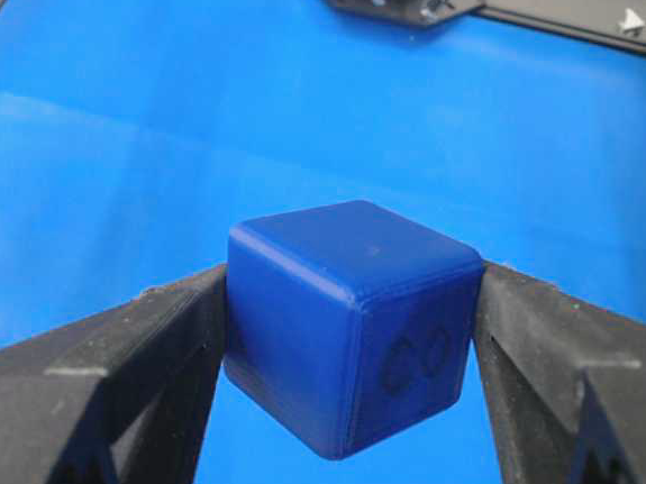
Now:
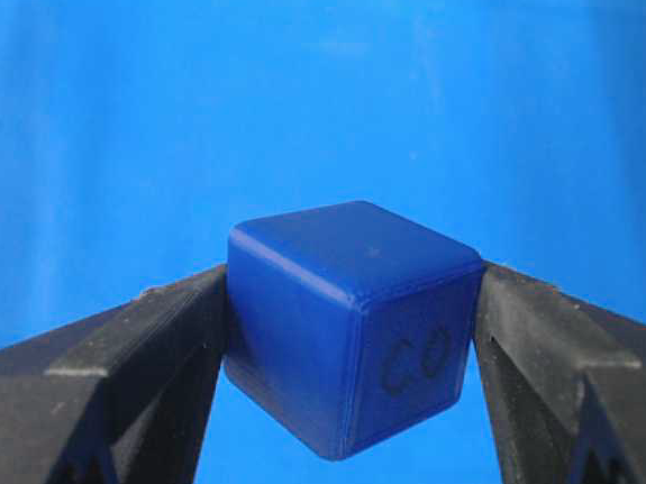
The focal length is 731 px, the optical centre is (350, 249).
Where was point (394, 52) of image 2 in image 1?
hidden
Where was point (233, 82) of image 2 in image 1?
hidden
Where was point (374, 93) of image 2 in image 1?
hidden
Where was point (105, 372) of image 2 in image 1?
on the gripper
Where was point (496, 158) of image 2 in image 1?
hidden
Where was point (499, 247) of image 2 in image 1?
hidden
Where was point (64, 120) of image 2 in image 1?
hidden
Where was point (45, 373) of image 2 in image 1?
on the gripper
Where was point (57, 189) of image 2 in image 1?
hidden
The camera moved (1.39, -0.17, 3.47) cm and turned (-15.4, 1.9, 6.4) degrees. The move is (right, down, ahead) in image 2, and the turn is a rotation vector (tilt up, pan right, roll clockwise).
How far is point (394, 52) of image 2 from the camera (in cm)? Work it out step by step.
In image 1: hidden, so can't triangulate
Depth ≈ 48.6 cm
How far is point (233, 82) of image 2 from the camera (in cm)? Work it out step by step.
In image 1: hidden, so can't triangulate
Depth ≈ 45.6 cm
